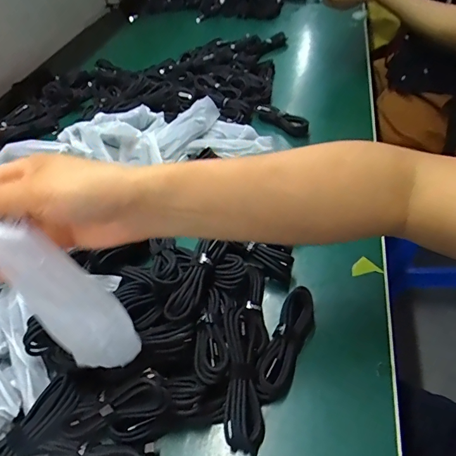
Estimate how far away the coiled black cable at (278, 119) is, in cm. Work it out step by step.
Opposite edges: (254, 111), (308, 131)
True size ≈ 9.6 cm
Size in pixels = √((308 - 254)² + (131 - 111)²) = 58 px
Focal length ≈ 380 px
Distance from the camera = focal length × true size / size in pixels = 380 × 9.6 / 58 = 62.9 cm
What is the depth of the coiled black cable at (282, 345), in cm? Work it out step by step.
Opposite edges: (308, 289), (261, 405)
True size ≈ 11.9 cm
Size in pixels = √((308 - 261)² + (405 - 289)²) = 125 px
Distance from the camera = focal length × true size / size in pixels = 380 × 11.9 / 125 = 36.2 cm
